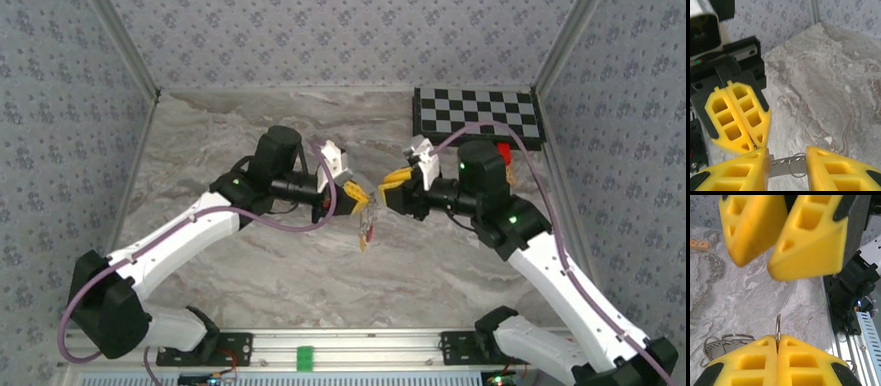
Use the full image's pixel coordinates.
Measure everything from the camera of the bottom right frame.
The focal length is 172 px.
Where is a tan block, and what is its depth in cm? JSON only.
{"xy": [698, 245], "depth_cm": 51.6}
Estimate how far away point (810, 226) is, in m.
0.082
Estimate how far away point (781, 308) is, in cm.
43.0
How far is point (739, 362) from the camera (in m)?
0.068
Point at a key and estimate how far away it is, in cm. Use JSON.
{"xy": [721, 344], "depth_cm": 33.8}
